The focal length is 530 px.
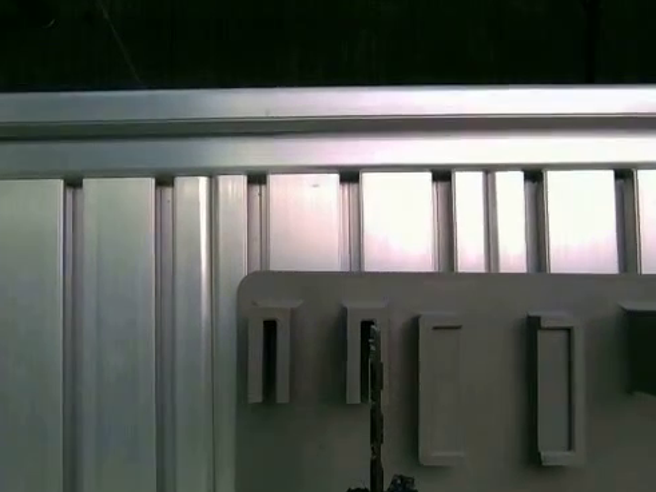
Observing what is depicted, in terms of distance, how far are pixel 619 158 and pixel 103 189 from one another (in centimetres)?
22.1

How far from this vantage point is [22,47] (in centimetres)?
105.7

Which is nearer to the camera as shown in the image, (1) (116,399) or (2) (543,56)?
(1) (116,399)

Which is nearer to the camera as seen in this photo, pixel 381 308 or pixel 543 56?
pixel 381 308

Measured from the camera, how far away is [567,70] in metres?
1.043

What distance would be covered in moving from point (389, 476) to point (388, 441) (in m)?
0.014

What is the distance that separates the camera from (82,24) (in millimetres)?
1061

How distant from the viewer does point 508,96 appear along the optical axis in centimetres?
23.0

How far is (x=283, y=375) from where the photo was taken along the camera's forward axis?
0.194 m

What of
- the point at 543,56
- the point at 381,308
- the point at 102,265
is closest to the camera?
the point at 381,308

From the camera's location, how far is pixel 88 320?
0.221 metres

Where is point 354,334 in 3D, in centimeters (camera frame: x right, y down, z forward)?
(1.0, 3.4, 20.0)

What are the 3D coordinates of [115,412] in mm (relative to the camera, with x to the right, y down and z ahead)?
(-88, 69, 216)

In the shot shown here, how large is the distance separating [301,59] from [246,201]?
89.0 centimetres

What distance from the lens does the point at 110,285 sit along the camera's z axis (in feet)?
0.729

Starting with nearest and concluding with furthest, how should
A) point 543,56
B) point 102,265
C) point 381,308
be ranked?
point 381,308 < point 102,265 < point 543,56

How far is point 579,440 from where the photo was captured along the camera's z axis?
198mm

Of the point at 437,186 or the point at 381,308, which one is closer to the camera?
the point at 381,308

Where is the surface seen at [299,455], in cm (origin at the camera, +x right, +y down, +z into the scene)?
(-1.1, 8.5, 20.9)

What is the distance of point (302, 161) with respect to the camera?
0.745 feet

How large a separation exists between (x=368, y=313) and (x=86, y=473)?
135mm

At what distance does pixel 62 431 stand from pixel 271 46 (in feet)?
3.139

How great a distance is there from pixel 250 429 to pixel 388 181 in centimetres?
11.8
